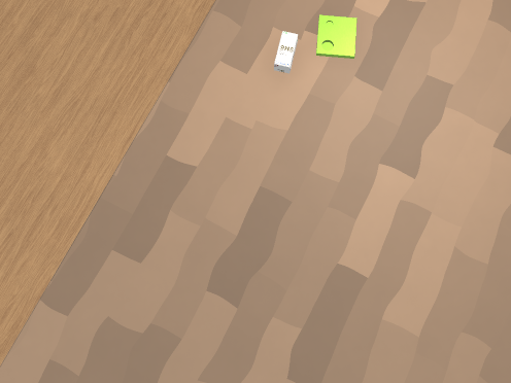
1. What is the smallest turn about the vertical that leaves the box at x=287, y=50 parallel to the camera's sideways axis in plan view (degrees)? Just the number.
76
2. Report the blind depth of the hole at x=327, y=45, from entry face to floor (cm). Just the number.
1
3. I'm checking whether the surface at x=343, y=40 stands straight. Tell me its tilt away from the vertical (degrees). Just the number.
90
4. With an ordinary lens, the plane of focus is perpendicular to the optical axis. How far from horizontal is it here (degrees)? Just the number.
12
